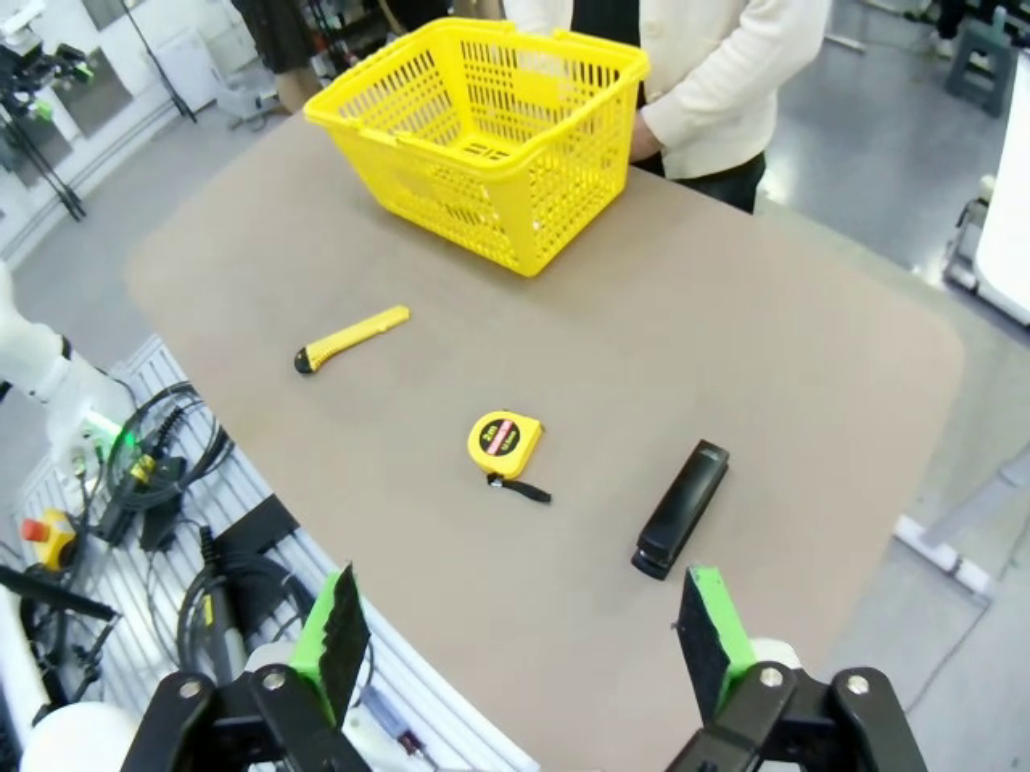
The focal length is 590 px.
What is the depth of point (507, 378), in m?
0.588
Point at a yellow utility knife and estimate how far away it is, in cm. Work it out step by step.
Pixel: (324, 349)
Edges: (295, 367), (403, 306)
Apparent size = sqrt((403 - 295)^2 + (367 - 306)^2) = 124 px
True size: about 14.3 cm
Depth = focal length * true size / apparent size = 590 * 14.3 / 124 = 68.0 cm
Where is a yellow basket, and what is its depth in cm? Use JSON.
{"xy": [488, 132], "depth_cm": 79.1}
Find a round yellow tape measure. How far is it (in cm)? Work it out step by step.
Pixel: (502, 438)
Edges: (501, 410), (511, 487)
Apparent size = sqrt((511 - 501)^2 + (487 - 410)^2) = 78 px
True size: about 7.2 cm
Depth = focal length * true size / apparent size = 590 * 7.2 / 78 = 54.5 cm
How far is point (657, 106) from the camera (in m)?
0.681
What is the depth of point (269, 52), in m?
2.033
